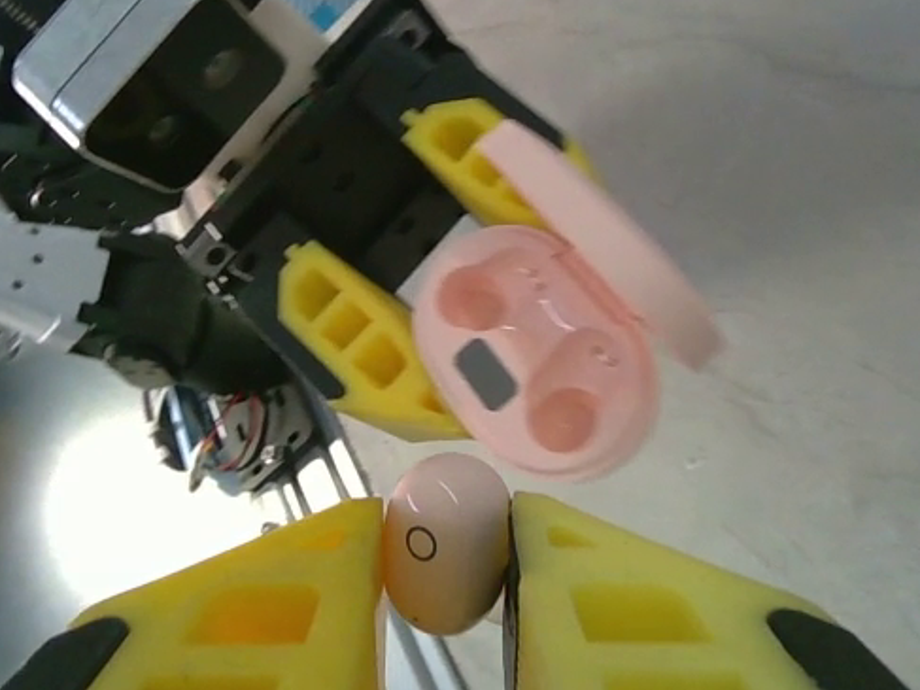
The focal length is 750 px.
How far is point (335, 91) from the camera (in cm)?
19.5
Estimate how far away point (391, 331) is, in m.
0.17
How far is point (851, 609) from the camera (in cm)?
30.9
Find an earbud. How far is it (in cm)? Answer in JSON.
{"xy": [448, 509], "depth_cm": 8.3}
